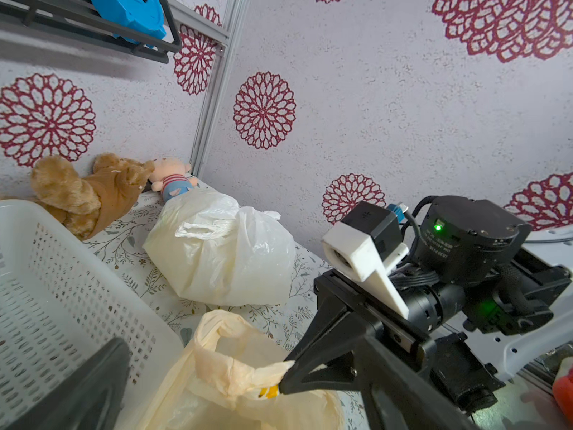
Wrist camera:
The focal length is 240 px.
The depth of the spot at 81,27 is 29.2 cm.
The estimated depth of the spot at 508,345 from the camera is 40.3 cm.
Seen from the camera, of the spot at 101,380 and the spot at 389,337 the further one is the spot at 389,337.
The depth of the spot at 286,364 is 18.2 cm.
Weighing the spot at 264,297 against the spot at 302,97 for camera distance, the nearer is the spot at 264,297.
